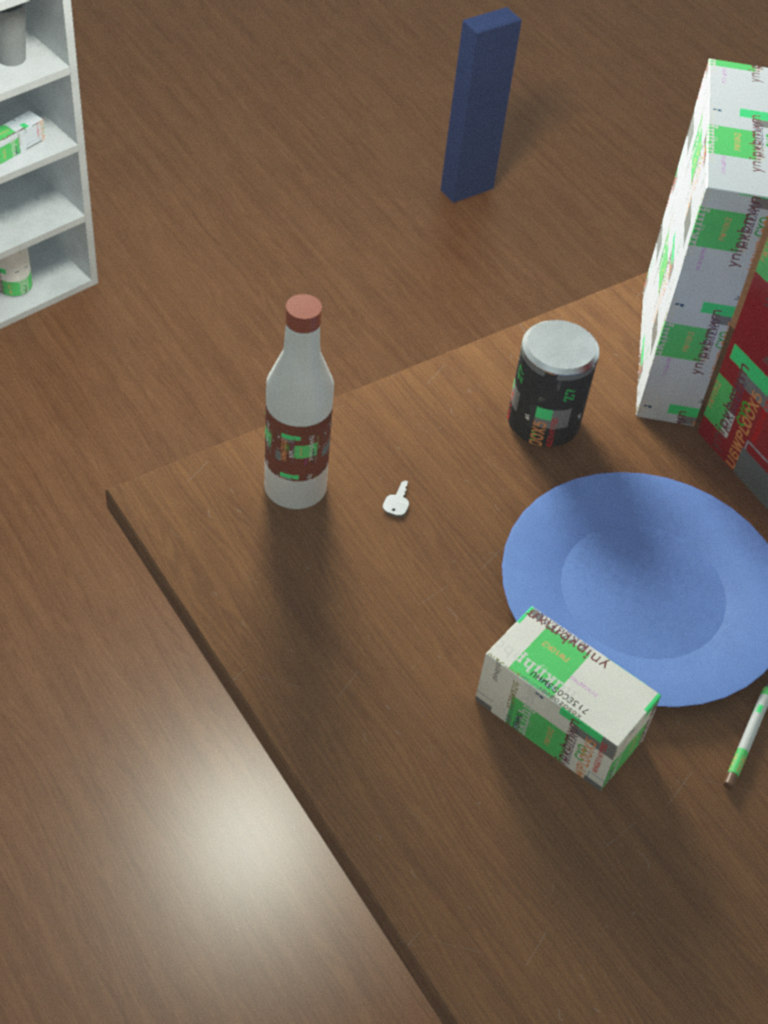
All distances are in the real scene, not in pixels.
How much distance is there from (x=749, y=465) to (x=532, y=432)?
8.41 inches

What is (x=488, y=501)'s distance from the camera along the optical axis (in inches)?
55.53

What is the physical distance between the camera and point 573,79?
346.5cm

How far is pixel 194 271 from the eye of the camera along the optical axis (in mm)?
2940

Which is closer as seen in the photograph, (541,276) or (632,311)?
(632,311)

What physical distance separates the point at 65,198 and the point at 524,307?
0.92m

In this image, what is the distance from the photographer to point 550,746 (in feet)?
4.03

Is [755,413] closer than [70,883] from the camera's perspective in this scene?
Yes

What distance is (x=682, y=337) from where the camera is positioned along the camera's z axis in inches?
55.38

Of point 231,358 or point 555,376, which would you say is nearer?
point 555,376

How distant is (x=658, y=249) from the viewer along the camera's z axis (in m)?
1.55

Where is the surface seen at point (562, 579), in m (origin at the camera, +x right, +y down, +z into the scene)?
(0.165, 0.062, 1.352)

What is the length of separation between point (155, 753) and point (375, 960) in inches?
18.28

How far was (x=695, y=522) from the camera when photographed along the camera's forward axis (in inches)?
55.13

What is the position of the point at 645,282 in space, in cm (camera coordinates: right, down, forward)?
(28.9, -25.3, 161.7)

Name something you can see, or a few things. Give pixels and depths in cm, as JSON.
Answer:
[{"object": "plate", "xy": [647, 581], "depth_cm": 135.8}, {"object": "box", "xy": [566, 697], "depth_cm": 118.9}]

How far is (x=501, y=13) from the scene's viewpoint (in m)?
2.86

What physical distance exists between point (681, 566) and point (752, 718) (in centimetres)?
17.0
